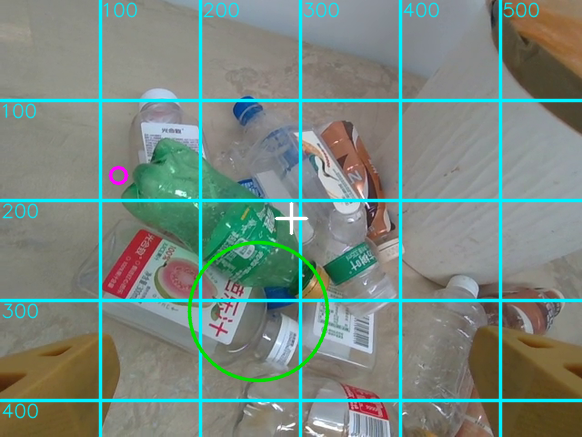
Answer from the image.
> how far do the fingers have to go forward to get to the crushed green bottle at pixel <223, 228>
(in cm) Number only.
13.5
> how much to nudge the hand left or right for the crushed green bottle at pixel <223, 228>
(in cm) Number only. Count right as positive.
-4.4
